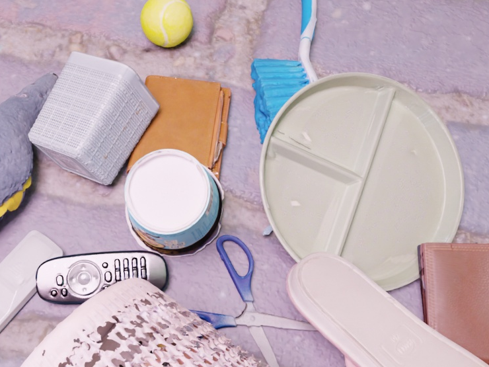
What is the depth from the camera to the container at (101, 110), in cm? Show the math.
Opposite edges: (125, 64), (67, 171)
True size across the view ≈ 13.3 cm
Size in pixels = √((125 - 67)² + (171 - 64)²) = 122 px
Focal length ≈ 610 px
Depth = focal length × true size / size in pixels = 610 × 13.3 / 122 = 66.5 cm
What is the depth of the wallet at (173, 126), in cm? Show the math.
Opposite edges: (227, 87), (216, 177)
True size across the view ≈ 10.5 cm
Size in pixels = √((227 - 216)² + (177 - 87)²) = 91 px
Depth = focal length × true size / size in pixels = 610 × 10.5 / 91 = 70.4 cm
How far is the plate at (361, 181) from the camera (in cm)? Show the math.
Opposite edges: (385, 77), (385, 290)
True size across the view ≈ 22.3 cm
Size in pixels = 290 - 77 = 213 px
Depth = focal length × true size / size in pixels = 610 × 22.3 / 213 = 63.9 cm
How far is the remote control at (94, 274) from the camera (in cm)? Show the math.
Opposite edges: (35, 284), (167, 267)
True size across the view ≈ 13.8 cm
Size in pixels = √((167 - 35)² + (284 - 267)²) = 133 px
Depth = focal length × true size / size in pixels = 610 × 13.8 / 133 = 63.3 cm
